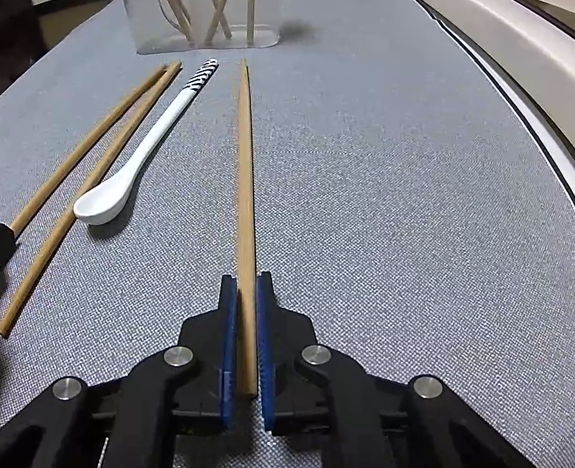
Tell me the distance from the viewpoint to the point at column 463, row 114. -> It's roughly 21.2 centimeters from the lens.
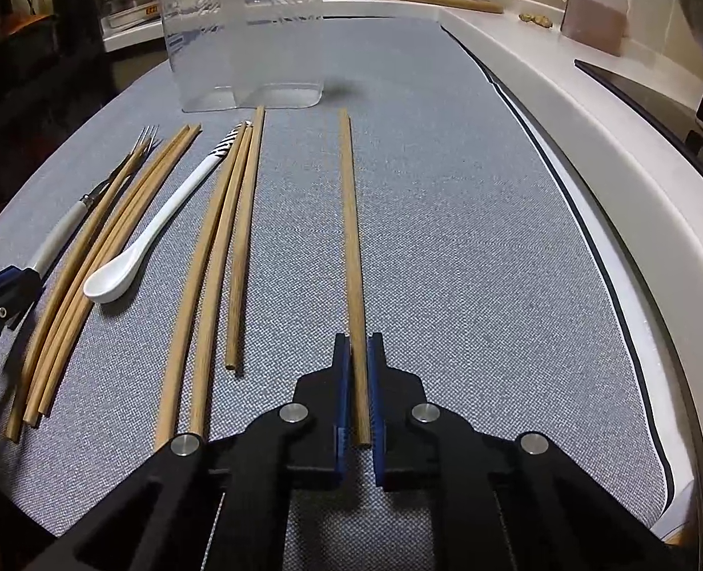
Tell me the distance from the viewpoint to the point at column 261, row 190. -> It's roughly 19.6 centimeters from the lens.
